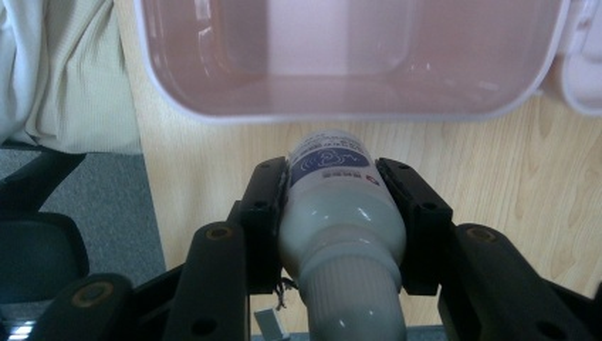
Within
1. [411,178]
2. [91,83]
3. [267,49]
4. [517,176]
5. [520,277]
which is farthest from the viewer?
[517,176]

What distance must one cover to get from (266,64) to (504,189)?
250 millimetres

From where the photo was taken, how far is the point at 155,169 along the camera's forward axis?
0.26 meters

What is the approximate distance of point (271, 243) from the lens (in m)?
0.08

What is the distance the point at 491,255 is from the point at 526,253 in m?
0.34

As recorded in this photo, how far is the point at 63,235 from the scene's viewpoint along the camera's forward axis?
27.2 centimetres

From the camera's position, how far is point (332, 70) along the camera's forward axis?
23.8 cm

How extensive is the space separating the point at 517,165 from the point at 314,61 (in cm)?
21.2

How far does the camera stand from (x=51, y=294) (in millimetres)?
294

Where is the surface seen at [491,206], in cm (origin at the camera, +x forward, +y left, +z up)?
(30.0, -18.7, -3.6)

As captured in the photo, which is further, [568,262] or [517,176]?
[568,262]

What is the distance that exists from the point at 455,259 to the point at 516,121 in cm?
25.9

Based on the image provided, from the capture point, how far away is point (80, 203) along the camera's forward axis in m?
0.92

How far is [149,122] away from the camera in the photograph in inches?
9.70

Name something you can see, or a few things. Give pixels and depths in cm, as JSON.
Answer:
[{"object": "white bottle", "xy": [341, 213], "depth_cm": 7.1}]

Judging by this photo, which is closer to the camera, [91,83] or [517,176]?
[91,83]

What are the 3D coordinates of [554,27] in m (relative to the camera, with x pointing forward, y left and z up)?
(0.120, -0.099, 0.056)

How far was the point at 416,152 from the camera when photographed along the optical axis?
0.27 metres
